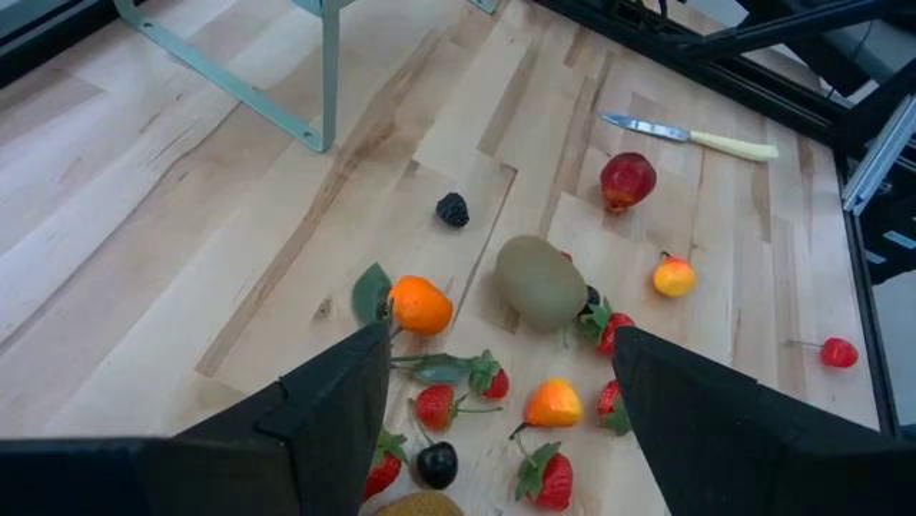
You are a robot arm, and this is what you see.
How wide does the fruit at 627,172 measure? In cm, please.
4.8
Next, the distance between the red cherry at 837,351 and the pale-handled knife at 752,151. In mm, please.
235
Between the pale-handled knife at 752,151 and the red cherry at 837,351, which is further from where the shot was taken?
pale-handled knife
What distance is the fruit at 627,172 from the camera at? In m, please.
0.403
